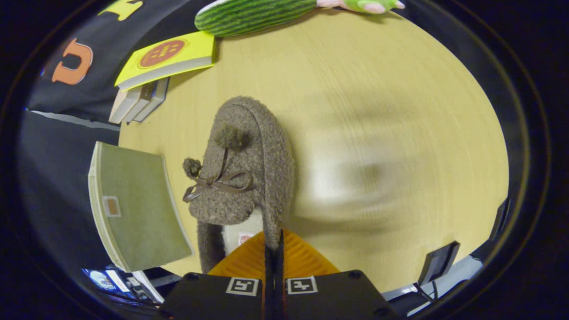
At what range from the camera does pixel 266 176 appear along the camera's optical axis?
136 millimetres

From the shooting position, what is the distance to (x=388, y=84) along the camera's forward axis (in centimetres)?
18.8

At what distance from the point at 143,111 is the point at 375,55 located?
605mm

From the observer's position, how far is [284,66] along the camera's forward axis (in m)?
0.249

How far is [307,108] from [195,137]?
21.8 centimetres

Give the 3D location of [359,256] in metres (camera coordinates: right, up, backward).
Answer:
(0.102, -0.144, -0.174)

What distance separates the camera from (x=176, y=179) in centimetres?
30.6

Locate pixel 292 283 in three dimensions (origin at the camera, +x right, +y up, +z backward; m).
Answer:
(0.005, -0.069, -0.062)

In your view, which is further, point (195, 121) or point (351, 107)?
point (195, 121)

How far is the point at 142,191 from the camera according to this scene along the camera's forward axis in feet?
0.765

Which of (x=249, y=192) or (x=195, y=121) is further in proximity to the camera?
(x=195, y=121)

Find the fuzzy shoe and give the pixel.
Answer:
[246,169]

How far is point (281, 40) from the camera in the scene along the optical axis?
0.264 m

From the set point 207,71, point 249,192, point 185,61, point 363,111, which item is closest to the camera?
point 249,192

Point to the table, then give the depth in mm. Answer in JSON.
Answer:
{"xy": [406, 100], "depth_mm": 177}

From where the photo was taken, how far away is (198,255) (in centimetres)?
26.7

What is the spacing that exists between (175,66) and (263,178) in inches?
14.59

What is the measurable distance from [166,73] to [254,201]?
15.69 inches

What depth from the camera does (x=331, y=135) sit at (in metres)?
0.209
